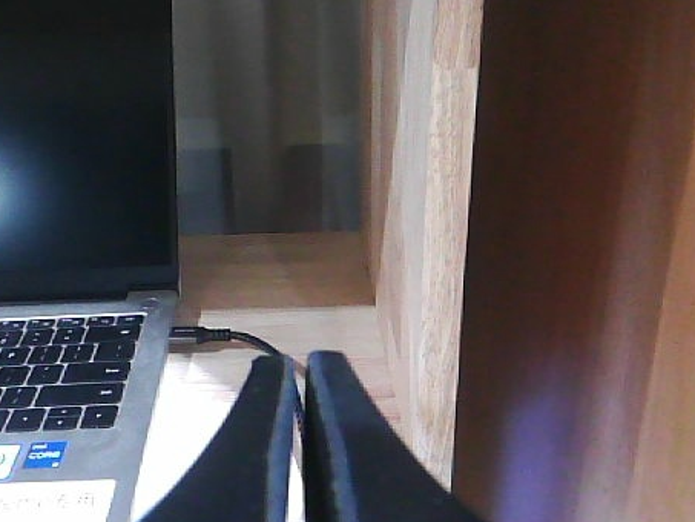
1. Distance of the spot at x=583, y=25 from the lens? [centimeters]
The depth is 44.3 centimeters.
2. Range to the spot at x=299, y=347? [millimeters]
About 482 millimeters from the camera.
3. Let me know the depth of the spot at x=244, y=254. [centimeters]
61.5 centimeters or so.
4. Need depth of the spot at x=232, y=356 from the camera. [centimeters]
That's 47.4 centimeters.
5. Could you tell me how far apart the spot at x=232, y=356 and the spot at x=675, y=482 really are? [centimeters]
That's roughly 24.9 centimeters.
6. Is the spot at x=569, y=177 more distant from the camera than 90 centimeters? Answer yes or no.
no
